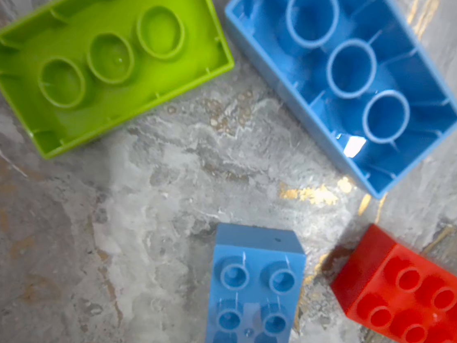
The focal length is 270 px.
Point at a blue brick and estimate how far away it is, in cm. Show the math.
Position in the image: (257, 255)
Edge pixels: (209, 311), (293, 321)
Size in the image = sqrt((293 - 209)**2 + (321 - 311)**2) = 85 px
Physical size ~ 2.9 cm
Distance = focal length * physical size / size in the image = 270 * 2.9 / 85 = 9.2 cm
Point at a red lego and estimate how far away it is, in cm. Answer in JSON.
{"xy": [396, 293], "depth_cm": 10.0}
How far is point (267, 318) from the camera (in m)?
0.09
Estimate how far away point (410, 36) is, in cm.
7.1
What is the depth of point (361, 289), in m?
0.10
